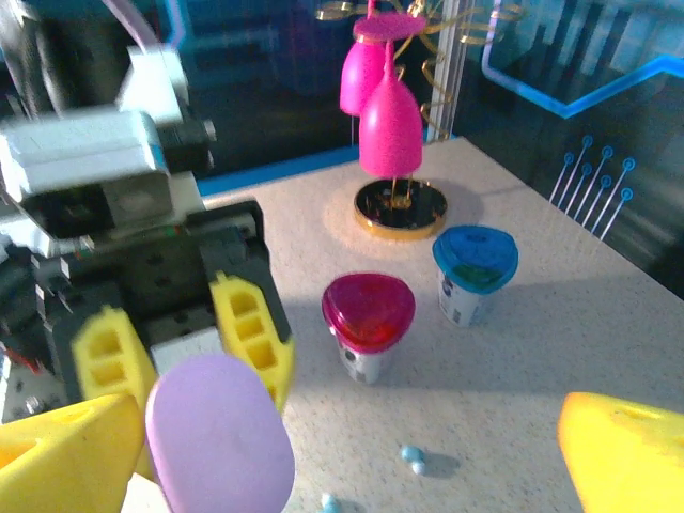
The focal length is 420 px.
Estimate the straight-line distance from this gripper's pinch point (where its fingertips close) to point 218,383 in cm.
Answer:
7.0

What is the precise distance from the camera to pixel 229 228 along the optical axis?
18.7cm

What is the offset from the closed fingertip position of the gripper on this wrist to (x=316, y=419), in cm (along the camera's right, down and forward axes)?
(-3.0, 13.6, 35.5)

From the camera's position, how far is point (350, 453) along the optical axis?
0.422 meters

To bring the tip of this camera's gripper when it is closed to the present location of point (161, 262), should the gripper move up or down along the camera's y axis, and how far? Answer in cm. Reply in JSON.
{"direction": "up", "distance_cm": 3.4}

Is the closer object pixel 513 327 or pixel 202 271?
pixel 202 271

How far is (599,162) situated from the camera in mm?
624

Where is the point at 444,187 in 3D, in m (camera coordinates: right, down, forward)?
(0.184, -0.134, 0.766)

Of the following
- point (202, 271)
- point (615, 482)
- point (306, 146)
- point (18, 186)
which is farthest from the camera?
point (306, 146)

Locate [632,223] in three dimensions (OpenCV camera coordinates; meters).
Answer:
(0.419, -0.054, 0.601)

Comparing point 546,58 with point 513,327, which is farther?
point 546,58

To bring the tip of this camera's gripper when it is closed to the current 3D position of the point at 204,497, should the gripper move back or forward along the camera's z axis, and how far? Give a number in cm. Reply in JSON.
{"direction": "forward", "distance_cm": 3.7}

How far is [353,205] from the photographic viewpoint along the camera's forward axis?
0.728 metres

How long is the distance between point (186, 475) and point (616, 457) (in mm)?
117

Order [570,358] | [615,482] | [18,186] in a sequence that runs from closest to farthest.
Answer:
1. [615,482]
2. [18,186]
3. [570,358]

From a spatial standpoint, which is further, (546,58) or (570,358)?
(546,58)

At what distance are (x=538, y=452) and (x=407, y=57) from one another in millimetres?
724

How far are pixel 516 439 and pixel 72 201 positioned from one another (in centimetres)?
44.9

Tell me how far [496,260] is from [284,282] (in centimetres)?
28.6

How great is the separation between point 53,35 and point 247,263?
125 millimetres

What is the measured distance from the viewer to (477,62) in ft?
2.639

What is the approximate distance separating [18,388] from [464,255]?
20.71 inches

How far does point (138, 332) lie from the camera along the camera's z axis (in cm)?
19.8

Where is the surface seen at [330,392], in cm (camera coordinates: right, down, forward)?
(-1.4, 14.9, 47.1)

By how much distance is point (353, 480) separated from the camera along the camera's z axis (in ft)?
1.322

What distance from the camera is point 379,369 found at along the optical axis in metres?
0.460

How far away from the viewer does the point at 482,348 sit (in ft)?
1.675
